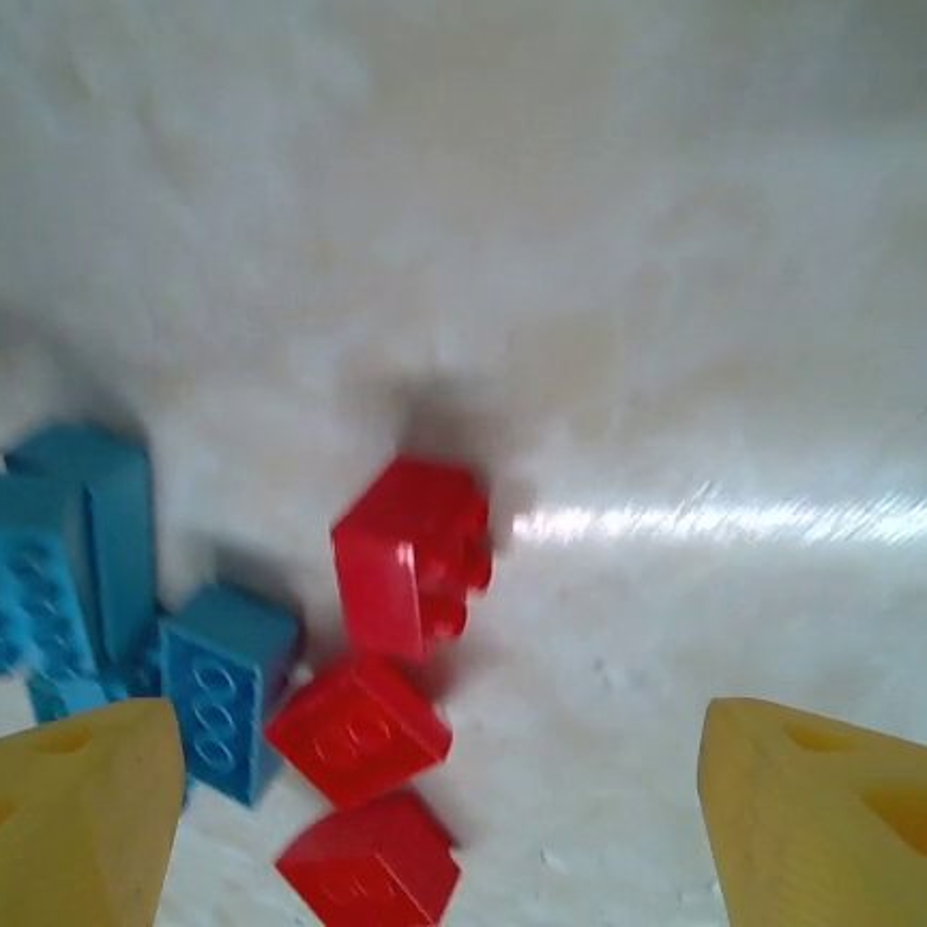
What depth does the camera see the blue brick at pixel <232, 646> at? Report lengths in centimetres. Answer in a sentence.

The range from the camera to the blue brick at pixel <232, 646> is 22.1 centimetres.

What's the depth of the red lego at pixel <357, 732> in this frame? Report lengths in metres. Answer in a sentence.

Seen from the camera, the red lego at pixel <357, 732> lies at a depth of 0.216 metres.

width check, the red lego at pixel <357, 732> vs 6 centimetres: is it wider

no

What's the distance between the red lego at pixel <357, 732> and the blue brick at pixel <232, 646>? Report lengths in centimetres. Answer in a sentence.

The direct distance between the red lego at pixel <357, 732> and the blue brick at pixel <232, 646> works out to 3.9 centimetres.

